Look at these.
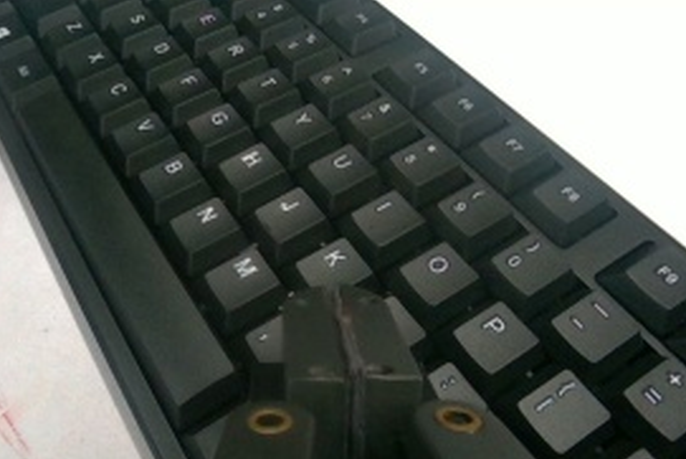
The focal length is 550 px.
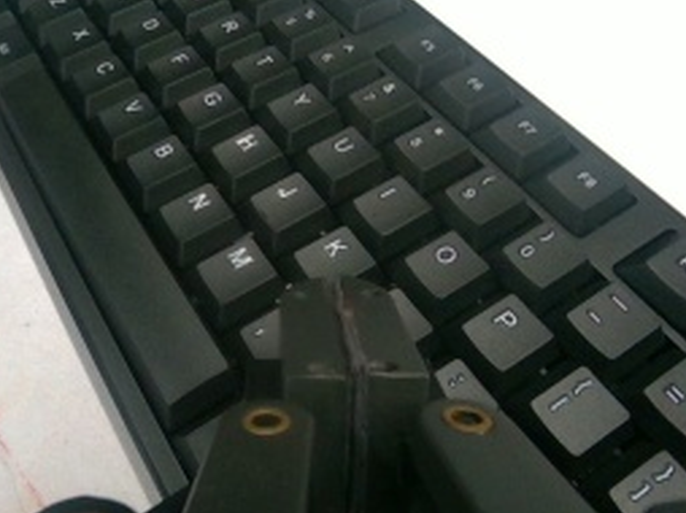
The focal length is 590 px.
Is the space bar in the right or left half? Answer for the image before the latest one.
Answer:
left
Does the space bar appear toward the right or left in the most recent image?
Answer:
left
